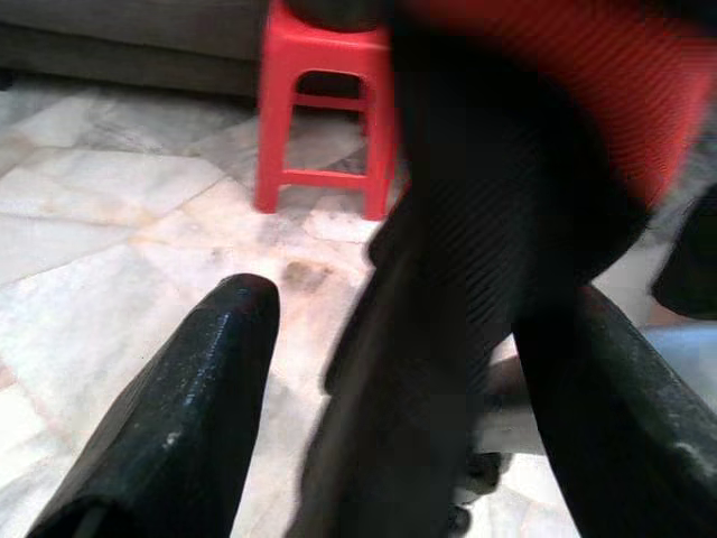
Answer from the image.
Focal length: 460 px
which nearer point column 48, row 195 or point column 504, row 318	point column 504, row 318
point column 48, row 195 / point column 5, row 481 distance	62.1 centimetres
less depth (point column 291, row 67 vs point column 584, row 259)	point column 584, row 259
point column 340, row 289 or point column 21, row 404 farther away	point column 340, row 289
